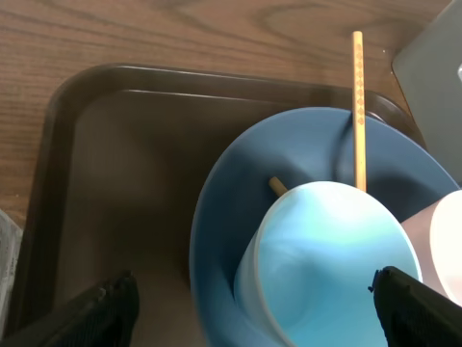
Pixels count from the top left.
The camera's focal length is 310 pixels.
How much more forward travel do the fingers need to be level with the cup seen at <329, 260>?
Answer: 77 millimetres
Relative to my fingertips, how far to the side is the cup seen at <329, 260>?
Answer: 46 millimetres right
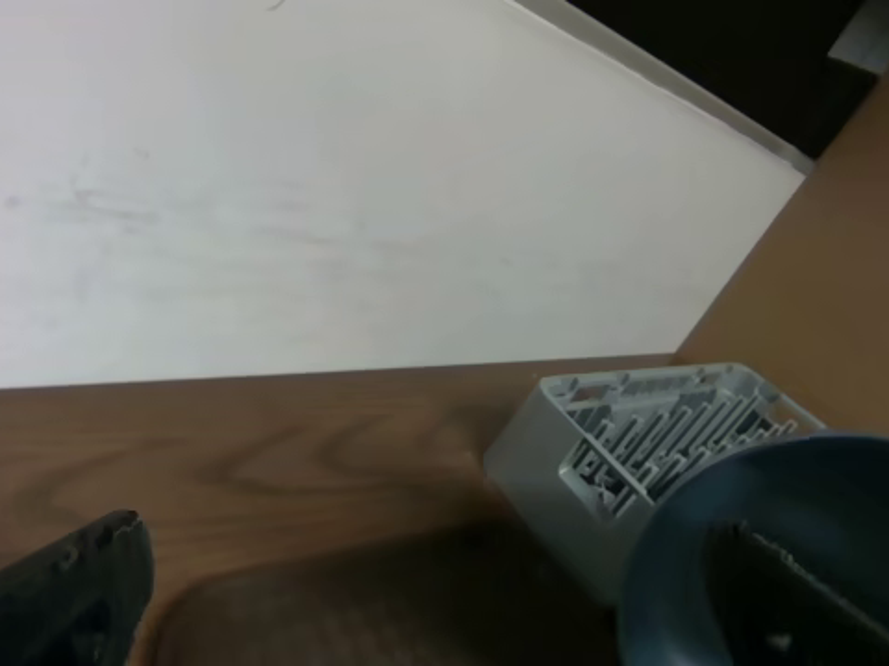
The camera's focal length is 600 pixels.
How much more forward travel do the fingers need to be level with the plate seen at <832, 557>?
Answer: 151 millimetres
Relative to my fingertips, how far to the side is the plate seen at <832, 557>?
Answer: 205 millimetres right
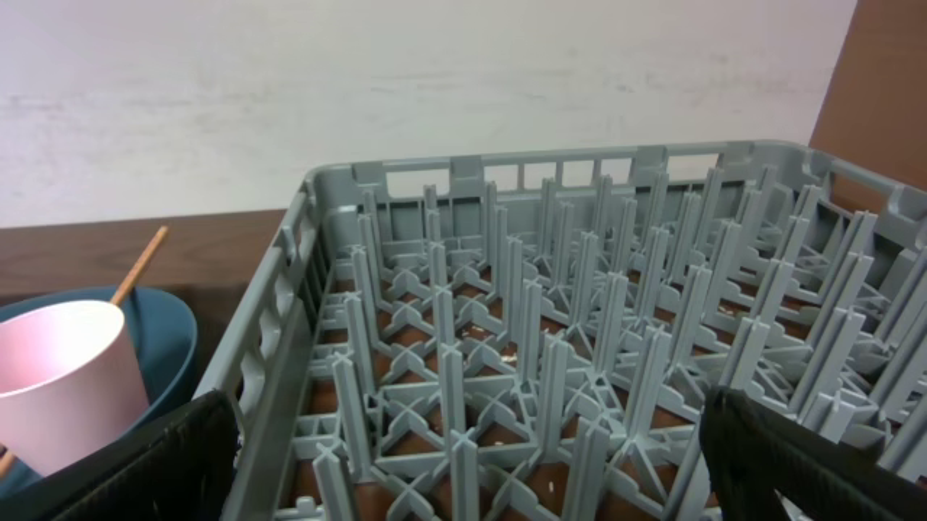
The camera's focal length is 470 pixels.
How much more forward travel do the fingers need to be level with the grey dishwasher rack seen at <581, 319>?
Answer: 235 millimetres
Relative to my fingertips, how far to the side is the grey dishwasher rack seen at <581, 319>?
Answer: 91 millimetres right
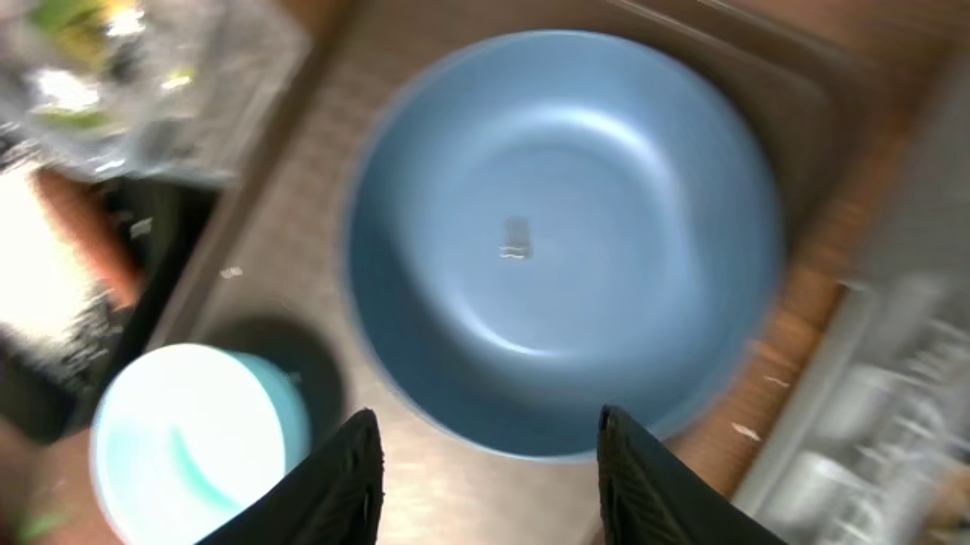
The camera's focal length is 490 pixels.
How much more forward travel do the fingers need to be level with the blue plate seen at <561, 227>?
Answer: 186 millimetres
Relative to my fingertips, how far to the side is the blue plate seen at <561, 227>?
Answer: 43 millimetres right
